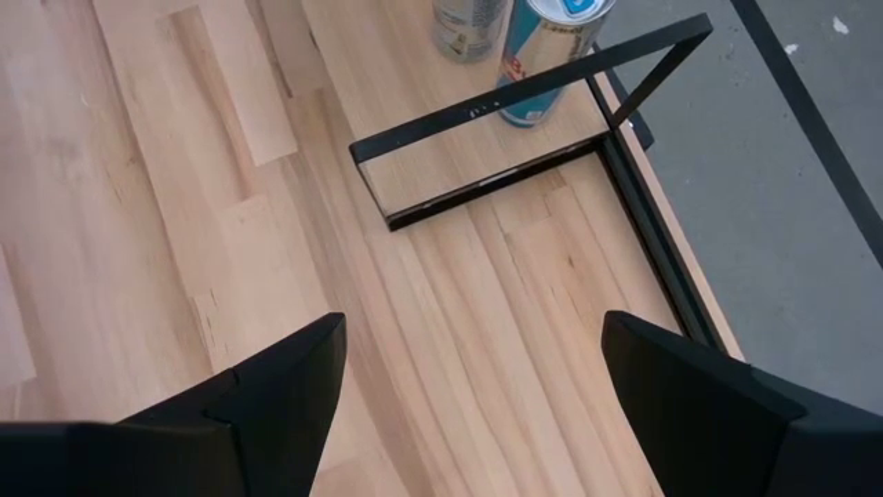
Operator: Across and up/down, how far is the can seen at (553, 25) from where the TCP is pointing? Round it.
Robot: 5 centimetres to the right, then 8 centimetres up
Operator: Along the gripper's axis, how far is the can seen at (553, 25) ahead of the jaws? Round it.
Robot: 17 centimetres
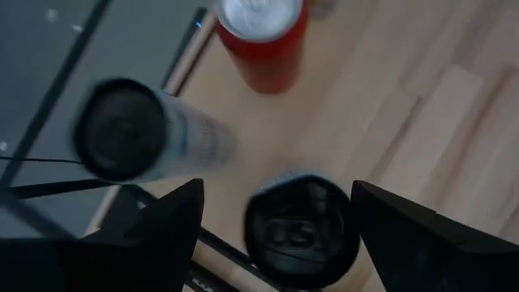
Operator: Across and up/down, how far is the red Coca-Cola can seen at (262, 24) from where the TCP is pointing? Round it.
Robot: 1 centimetre to the left, then 7 centimetres up
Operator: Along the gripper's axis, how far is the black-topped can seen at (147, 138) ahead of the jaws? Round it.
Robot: 3 centimetres
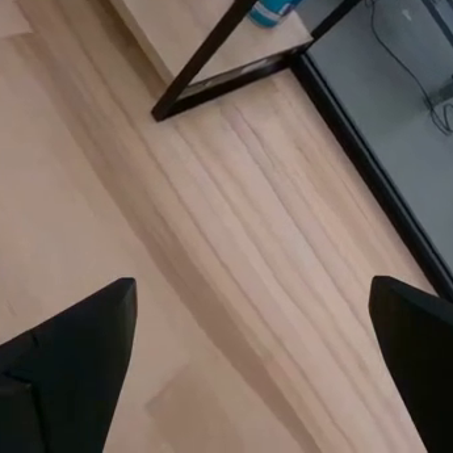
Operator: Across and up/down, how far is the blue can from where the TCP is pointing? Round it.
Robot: 4 centimetres to the right, then 10 centimetres up
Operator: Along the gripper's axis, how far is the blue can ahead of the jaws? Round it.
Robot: 33 centimetres
